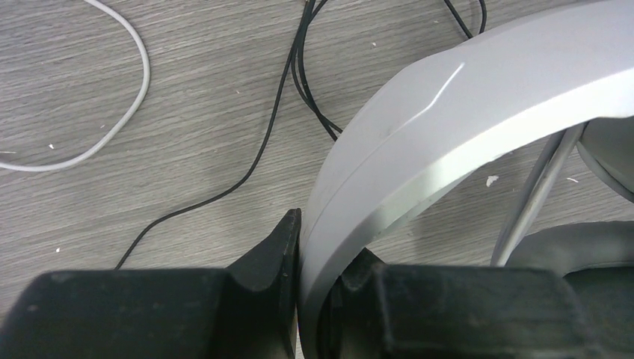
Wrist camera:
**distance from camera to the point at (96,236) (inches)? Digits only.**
9

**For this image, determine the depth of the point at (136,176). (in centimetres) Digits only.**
22

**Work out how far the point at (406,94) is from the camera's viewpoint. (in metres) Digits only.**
0.08

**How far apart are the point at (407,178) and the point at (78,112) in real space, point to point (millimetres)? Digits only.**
230

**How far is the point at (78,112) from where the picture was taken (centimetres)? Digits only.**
21

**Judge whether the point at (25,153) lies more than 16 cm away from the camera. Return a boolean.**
true

